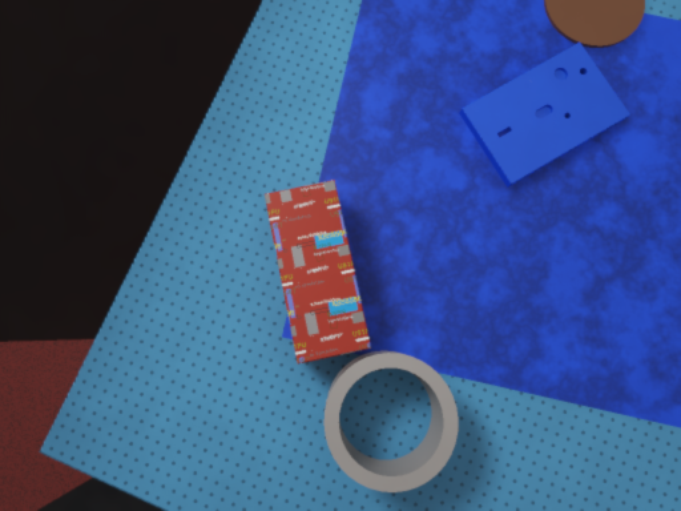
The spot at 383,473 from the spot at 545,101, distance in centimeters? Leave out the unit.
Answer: 33.6
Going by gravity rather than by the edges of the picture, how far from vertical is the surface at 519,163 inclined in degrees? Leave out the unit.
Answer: 90
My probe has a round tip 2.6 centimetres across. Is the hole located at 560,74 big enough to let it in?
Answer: no
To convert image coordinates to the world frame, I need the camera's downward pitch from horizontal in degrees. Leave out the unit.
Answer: 81
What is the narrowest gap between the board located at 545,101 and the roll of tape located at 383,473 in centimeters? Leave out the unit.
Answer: 16.9
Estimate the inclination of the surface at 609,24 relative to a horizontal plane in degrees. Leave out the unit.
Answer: 0
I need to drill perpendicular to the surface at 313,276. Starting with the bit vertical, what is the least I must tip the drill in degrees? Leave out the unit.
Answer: 0
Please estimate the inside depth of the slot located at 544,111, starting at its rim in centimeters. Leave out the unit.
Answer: 0.4
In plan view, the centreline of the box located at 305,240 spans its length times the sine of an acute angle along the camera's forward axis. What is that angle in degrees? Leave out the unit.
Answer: 78
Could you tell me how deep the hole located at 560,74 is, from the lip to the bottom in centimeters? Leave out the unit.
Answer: 0.4
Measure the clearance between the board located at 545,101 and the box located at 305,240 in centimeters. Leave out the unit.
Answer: 13.3
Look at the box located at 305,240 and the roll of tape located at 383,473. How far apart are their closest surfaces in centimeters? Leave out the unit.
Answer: 0.5
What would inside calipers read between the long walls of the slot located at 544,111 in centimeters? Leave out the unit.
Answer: 0.9
